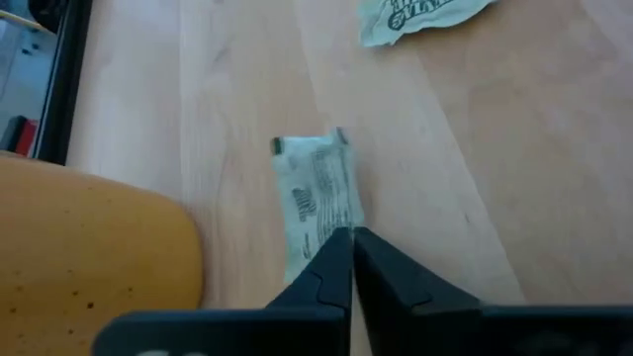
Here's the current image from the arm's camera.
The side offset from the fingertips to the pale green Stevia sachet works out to 2.1 cm to the right.
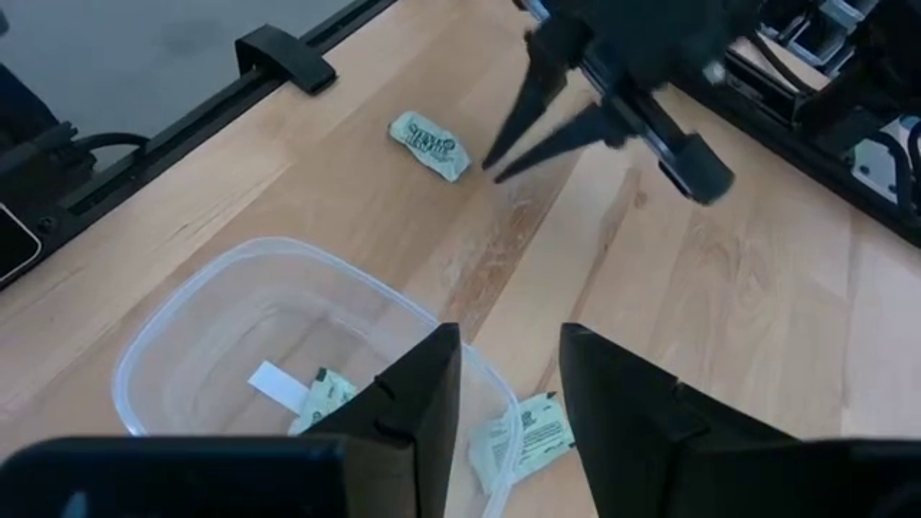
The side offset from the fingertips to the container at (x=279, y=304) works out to 9.9 cm to the left.
